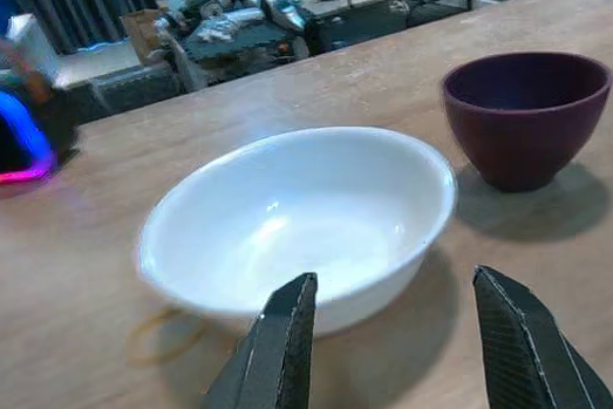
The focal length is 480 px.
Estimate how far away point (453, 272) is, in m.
0.24
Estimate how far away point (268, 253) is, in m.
0.27
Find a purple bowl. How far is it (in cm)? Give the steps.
Pixel: (526, 115)
Endpoints: (449, 121), (598, 121)
Apparent span = 598 - 449 = 149 px
True span ≈ 8.1 cm
Distance = focal length × true span / apparent span = 480 × 8.1 / 149 = 26.1 cm
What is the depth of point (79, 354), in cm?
23.5
